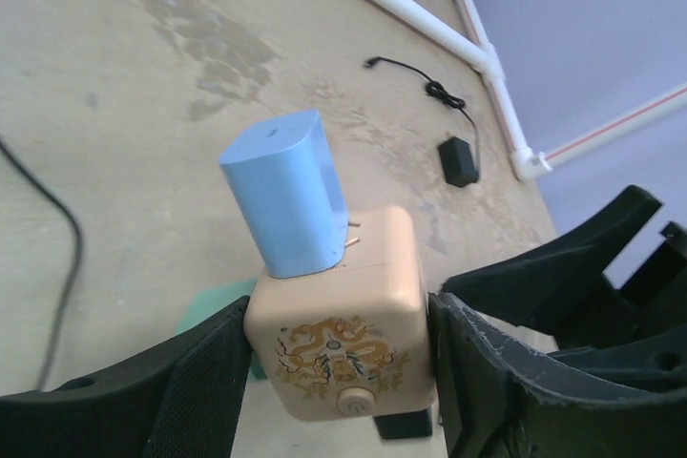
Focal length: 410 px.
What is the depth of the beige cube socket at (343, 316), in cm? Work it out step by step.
Real size ≈ 5.5 cm
Edge pixels: (244, 328), (426, 306)
Size in pixels = √((426 − 244)² + (328 − 306)²) = 183 px
Depth = focal length × real size ÷ size in pixels = 410 × 5.5 ÷ 183 = 12.3 cm
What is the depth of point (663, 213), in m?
0.618
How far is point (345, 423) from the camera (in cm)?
26.4
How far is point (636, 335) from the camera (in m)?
0.196
